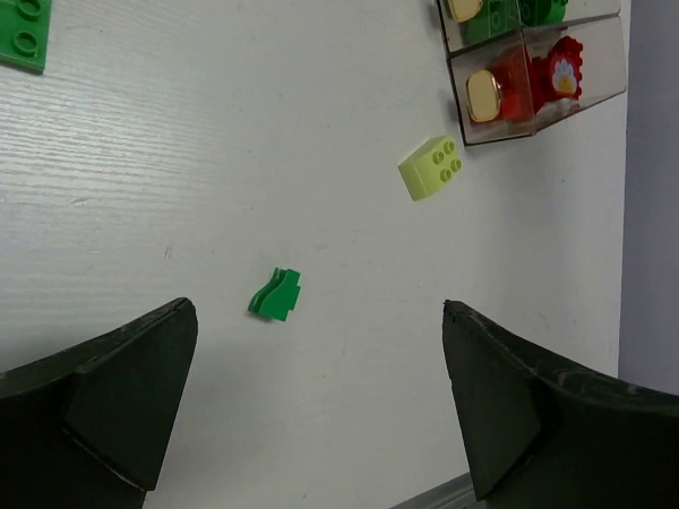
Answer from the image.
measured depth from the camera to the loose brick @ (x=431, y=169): 34.7 centimetres
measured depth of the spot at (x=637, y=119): 67.9 centimetres
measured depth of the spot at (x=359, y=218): 32.6 centimetres
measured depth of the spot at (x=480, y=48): 36.0 centimetres
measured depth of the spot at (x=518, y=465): 8.7 centimetres
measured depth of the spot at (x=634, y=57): 68.6 centimetres
